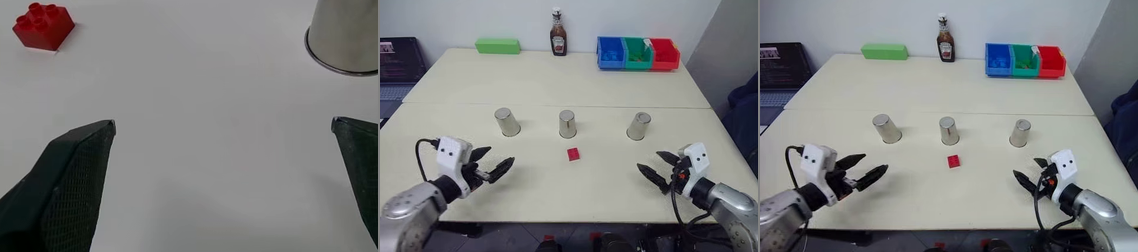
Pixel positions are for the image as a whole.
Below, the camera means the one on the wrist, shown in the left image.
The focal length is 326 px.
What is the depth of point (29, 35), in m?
0.23
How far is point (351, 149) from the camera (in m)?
0.09
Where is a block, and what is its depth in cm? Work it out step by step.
Location: (43, 26)
Edges: (26, 12), (63, 40)
Size in pixels = sqrt((63 - 26)^2 + (40 - 12)^2) = 46 px
True size: about 3.5 cm
Depth = focal length * true size / size in pixels = 326 * 3.5 / 46 = 24.8 cm
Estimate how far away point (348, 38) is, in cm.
18.0
